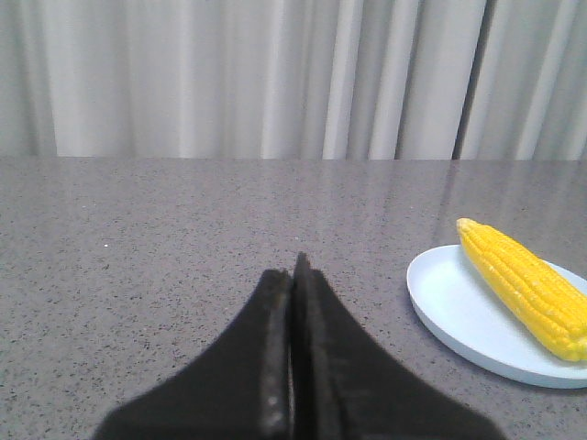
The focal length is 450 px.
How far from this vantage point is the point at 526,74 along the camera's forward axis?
79.6 centimetres

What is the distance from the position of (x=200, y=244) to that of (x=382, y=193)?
0.948 ft

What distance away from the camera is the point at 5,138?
0.68 metres

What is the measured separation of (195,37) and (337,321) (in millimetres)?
659

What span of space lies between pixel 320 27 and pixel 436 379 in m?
0.56

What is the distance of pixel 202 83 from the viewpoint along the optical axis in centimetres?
70.1

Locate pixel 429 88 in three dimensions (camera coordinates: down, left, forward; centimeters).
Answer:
(-19.2, -23.3, 77.8)

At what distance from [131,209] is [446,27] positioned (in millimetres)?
562

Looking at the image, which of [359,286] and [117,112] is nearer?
[359,286]

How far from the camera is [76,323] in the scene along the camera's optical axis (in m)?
0.35

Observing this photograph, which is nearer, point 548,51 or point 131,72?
point 131,72

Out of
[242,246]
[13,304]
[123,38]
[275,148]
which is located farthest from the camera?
[275,148]

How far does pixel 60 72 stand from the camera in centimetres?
65.3

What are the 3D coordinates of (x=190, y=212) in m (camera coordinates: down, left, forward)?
(0.015, 0.127, 0.548)

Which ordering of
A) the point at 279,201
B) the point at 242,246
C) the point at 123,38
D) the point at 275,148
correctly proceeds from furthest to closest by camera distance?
the point at 275,148
the point at 123,38
the point at 279,201
the point at 242,246

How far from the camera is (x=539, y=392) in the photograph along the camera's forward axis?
12.60 inches

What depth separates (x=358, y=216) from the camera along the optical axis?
0.57 meters

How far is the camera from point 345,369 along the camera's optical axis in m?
0.07

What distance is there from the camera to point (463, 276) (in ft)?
1.48

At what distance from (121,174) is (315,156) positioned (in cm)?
32.2

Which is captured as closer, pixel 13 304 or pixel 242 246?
pixel 13 304

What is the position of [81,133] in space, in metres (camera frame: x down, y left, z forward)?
(-0.101, 0.323, 0.688)

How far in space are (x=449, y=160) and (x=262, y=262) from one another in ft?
1.64
